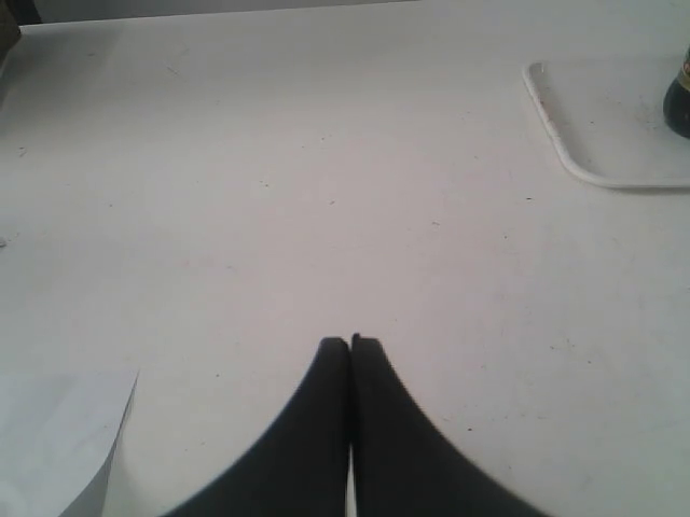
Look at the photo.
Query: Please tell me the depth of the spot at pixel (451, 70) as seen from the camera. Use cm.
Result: about 51.9 cm
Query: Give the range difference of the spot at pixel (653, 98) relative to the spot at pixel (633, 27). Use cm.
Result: about -10.7 cm
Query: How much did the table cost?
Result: The photo doesn't show the table's price, so I can't tell.
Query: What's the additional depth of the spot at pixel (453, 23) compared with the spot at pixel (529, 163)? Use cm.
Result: about 19.7 cm
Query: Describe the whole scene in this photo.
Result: A mostly empty, pale tabletop with small dark specks and marks fills the view. A shallow white tray with a dark, rounded object on it sits at the upper right, and a white sheet-like item lies at the lower left. The dark, pointed gripper reaches in from the bottom of the photo.
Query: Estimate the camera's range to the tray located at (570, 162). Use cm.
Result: about 38.9 cm
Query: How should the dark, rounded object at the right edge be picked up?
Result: Grip it gently but firmly around its sides and lift it straight up so it doesn't tip over.
